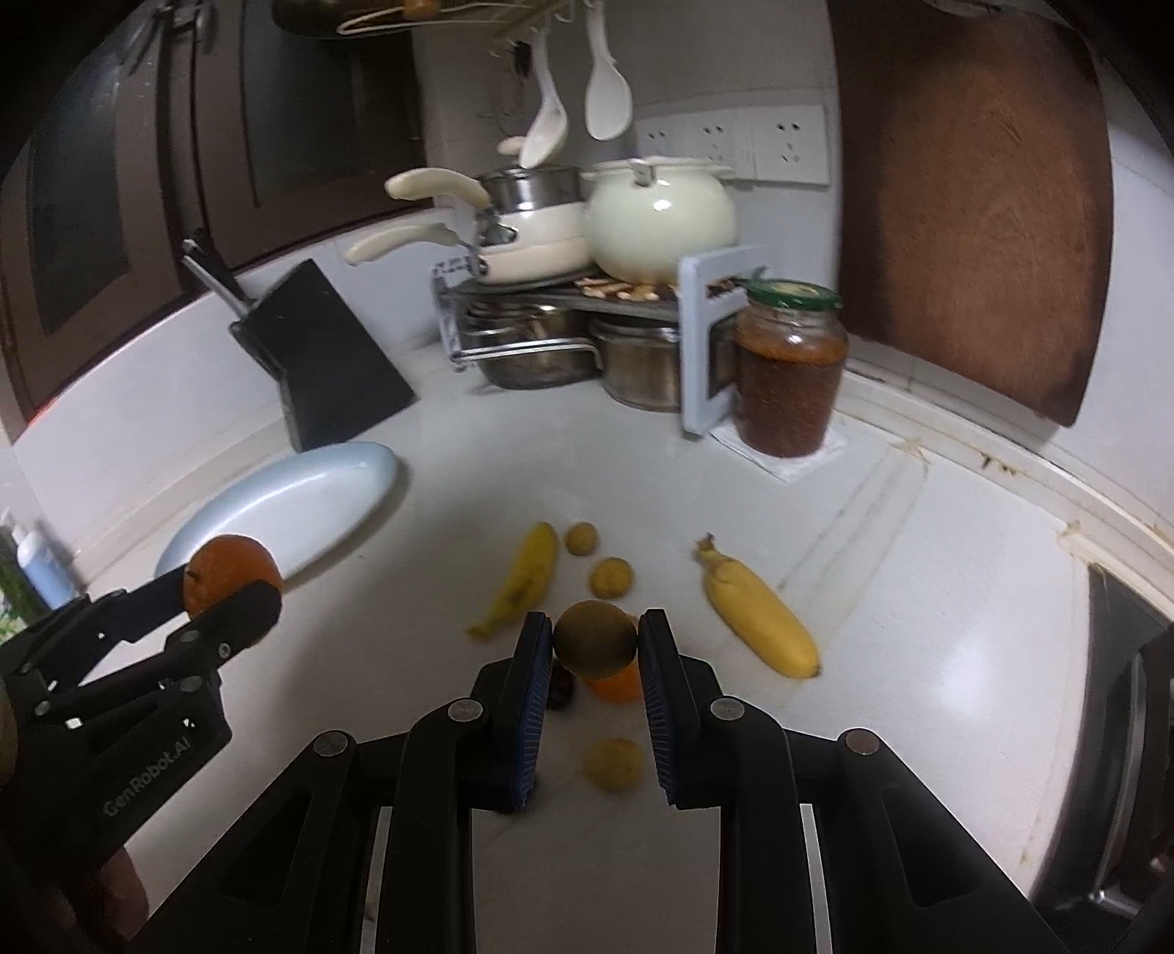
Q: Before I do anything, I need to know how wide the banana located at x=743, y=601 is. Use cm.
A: 3.1
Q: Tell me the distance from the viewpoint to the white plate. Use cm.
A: 39.6
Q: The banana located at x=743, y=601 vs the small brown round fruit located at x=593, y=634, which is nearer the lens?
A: small brown round fruit
